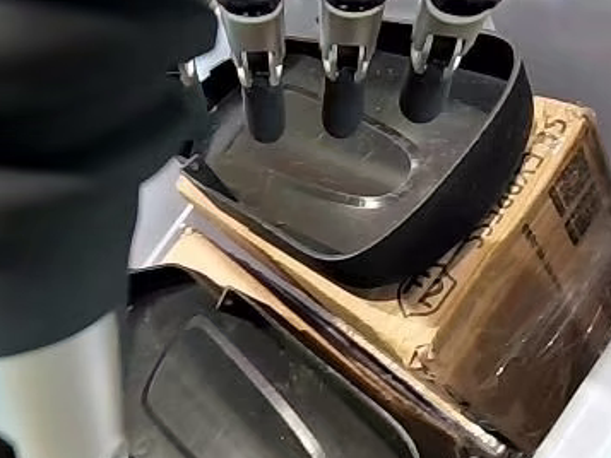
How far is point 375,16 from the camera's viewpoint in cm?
14.0

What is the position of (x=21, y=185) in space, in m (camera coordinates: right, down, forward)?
(-0.028, -0.004, 0.053)

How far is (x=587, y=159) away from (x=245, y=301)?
0.712 feet

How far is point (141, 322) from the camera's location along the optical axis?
38.3cm

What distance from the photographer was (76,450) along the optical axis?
2.97 inches

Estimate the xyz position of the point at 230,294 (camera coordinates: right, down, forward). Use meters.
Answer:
(-0.048, 0.042, 0.350)

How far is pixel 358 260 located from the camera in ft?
0.876

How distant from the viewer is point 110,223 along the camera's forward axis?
0.201ft

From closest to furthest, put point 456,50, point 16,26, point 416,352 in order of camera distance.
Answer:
point 16,26 → point 456,50 → point 416,352

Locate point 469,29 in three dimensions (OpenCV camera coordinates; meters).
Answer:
(0.041, -0.050, 0.133)

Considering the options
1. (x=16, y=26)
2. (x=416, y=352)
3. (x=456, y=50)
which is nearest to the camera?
(x=16, y=26)

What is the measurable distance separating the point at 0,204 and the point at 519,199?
27.1cm

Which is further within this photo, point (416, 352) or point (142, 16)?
point (416, 352)

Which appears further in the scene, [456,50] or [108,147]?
[456,50]

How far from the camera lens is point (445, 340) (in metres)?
0.268

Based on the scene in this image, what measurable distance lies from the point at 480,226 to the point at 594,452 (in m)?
0.138

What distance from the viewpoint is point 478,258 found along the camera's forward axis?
0.892 feet

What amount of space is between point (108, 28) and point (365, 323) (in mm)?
250

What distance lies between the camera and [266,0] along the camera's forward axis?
0.131 meters

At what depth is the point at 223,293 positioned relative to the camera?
1.164 ft

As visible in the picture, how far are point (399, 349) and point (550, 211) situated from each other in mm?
114

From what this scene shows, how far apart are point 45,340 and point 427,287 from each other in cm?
23.1
